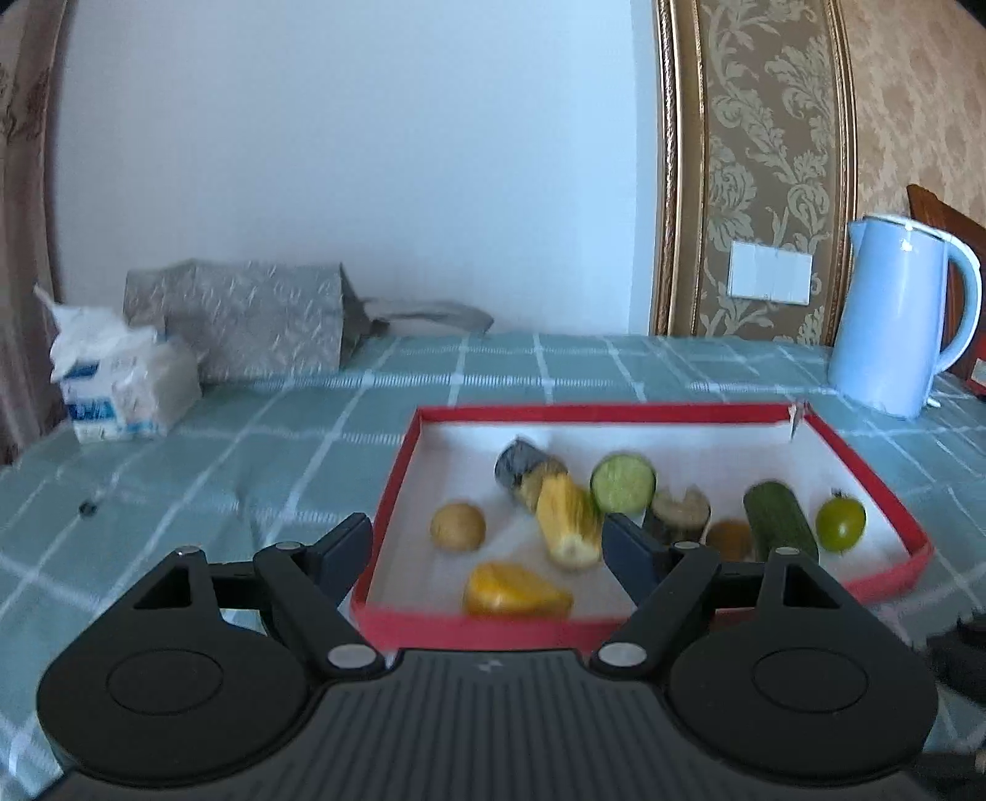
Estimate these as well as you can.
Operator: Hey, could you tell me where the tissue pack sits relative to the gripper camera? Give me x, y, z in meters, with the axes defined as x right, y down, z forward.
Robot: -0.340, -0.025, 0.320
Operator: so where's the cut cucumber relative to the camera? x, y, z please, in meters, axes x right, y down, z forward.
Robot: 0.066, 0.036, 0.221
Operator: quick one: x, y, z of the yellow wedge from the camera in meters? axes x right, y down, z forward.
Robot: 0.011, 0.076, 0.182
